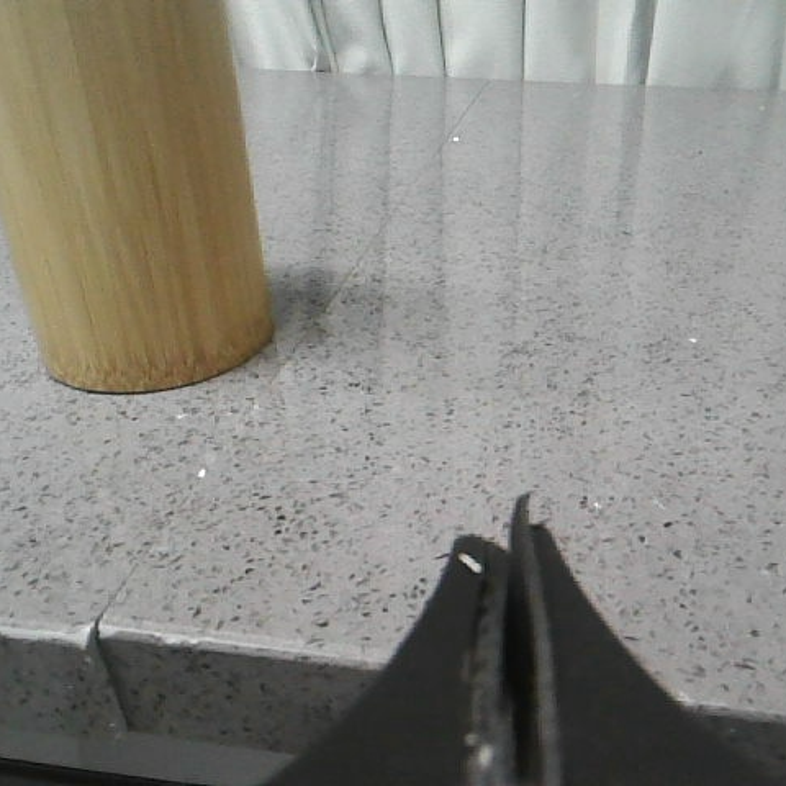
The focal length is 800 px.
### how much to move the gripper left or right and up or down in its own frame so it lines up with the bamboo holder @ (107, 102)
Left by 0.11 m, up by 0.06 m

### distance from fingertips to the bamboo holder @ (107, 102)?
Roughly 0.19 m

